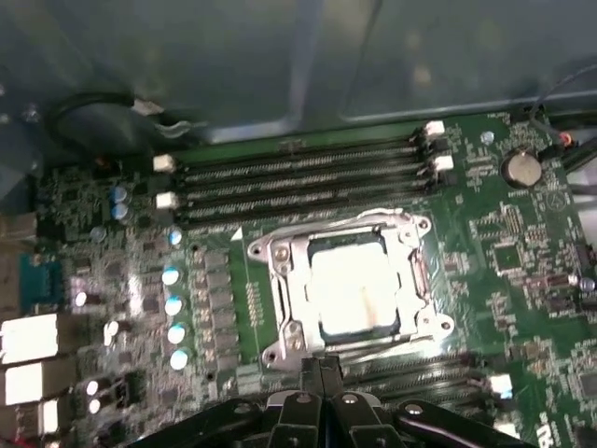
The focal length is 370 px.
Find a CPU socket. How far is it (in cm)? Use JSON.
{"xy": [351, 293], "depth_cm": 19.1}
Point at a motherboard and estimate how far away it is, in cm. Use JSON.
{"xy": [420, 252], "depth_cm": 20.0}
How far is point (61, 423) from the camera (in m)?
0.167
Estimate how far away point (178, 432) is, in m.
0.091
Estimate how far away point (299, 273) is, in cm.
19.3
